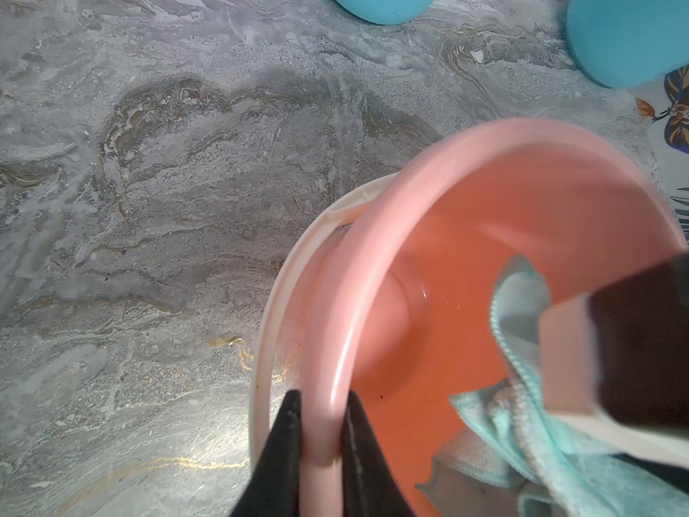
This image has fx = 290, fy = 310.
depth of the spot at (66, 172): 0.202m.
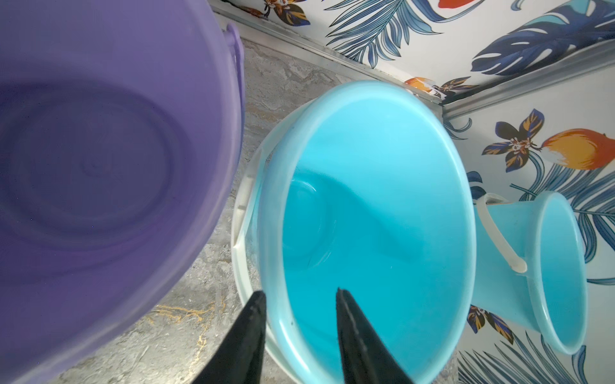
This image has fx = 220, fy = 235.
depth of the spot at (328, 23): 0.356m.
